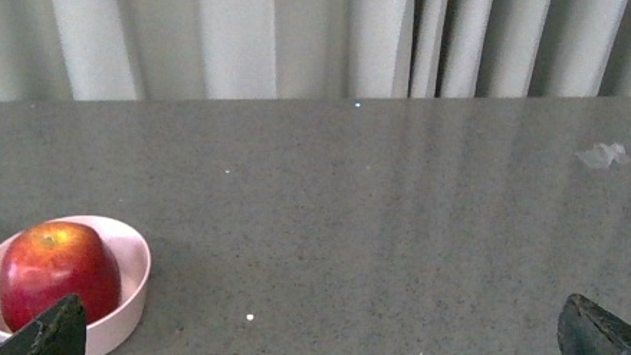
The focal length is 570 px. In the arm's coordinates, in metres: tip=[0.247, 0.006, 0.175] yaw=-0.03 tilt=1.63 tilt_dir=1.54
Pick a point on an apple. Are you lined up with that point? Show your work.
Apple: at (55, 260)
Where the gripper would land, going straight down: below the picture
Gap right in the picture ≈ -0.152 m
Gap up in the picture ≈ 0.218 m
Picture right, in the arm's axes = (cos(yaw), sin(yaw)) = (cos(-0.03), sin(-0.03)) = (1.000, -0.030)
Picture up, in the arm's axes = (-sin(yaw), cos(yaw)) = (0.030, 1.000)
Move = gap right · picture right + gap up · picture up = -0.152 · (1.000, -0.030) + 0.218 · (0.030, 1.000) = (-0.145, 0.223) m
Target = tip + move = (0.247, 0.006) + (-0.145, 0.223) = (0.102, 0.229) m
Length of the move = √((-0.145)² + 0.223²) = 0.266 m
Lined up (within 0.02 m)? 0.266 ≥ 0.02, so no
